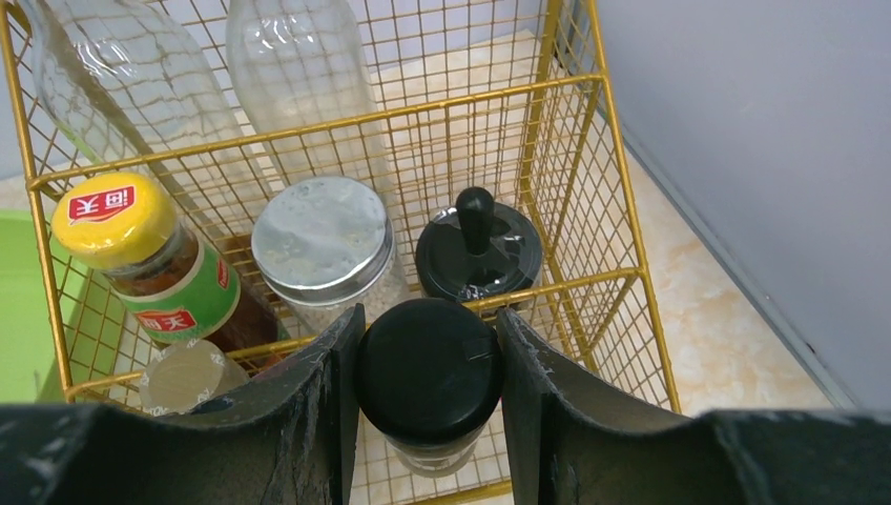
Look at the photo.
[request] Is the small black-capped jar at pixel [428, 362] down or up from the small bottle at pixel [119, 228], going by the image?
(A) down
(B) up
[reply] A
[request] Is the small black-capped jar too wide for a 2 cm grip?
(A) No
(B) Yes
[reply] B
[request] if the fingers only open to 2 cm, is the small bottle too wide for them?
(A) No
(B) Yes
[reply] B
